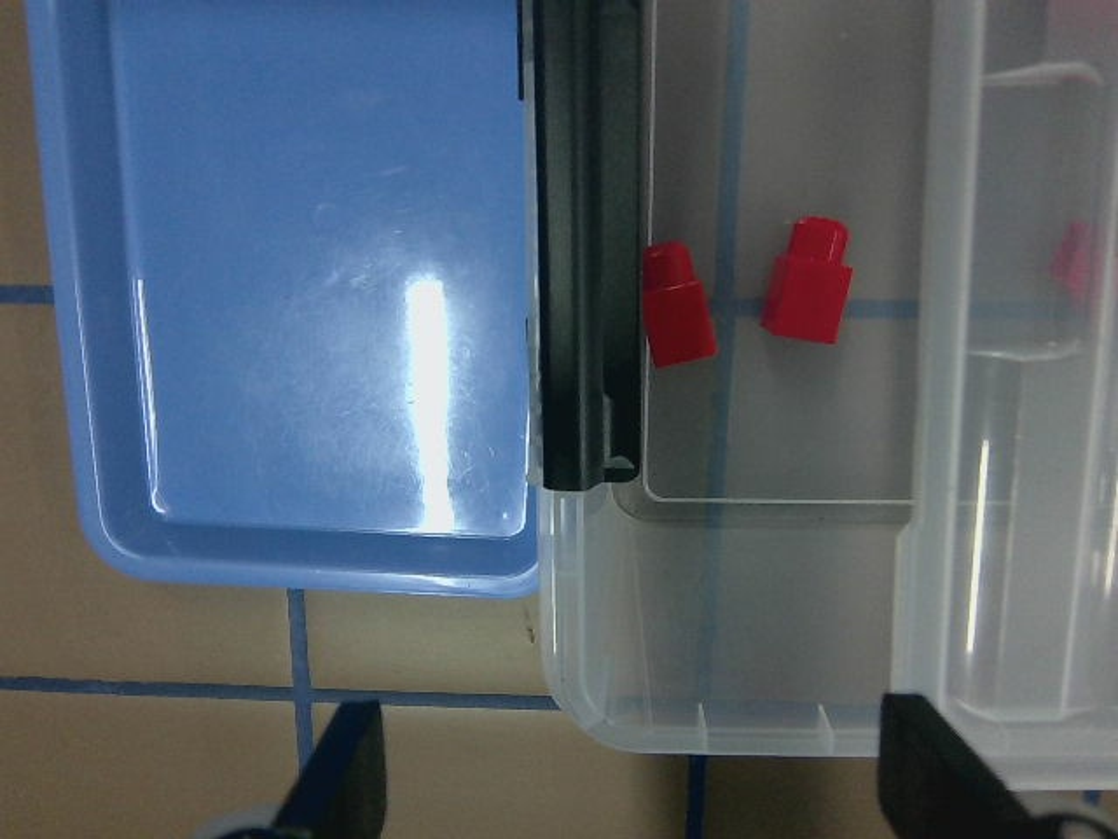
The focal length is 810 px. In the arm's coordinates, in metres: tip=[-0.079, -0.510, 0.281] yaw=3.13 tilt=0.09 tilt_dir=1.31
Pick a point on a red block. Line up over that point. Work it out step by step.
Red block: pixel (809, 287)
Where the gripper would land: (609, 518)
Gap right in the image ~ 0.098 m
Gap up in the image ~ 0.073 m
Image right, in the arm's axes = (cos(yaw), sin(yaw)) = (cos(3.13), sin(3.13)) = (-1.000, 0.012)
Image up, in the arm's axes = (-sin(yaw), cos(yaw)) = (-0.012, -1.000)
Move = gap right * image right + gap up * image up = 0.098 * (-1.000, 0.012) + 0.073 * (-0.012, -1.000) = (-0.099, -0.072) m
New position = tip + move = (-0.079, -0.510) + (-0.099, -0.072) = (-0.178, -0.582) m
Length of the move = sqrt((-0.099)**2 + (-0.072)**2) = 0.122 m
Already lined up (within 0.02 m)? 0.122 >= 0.02, so no
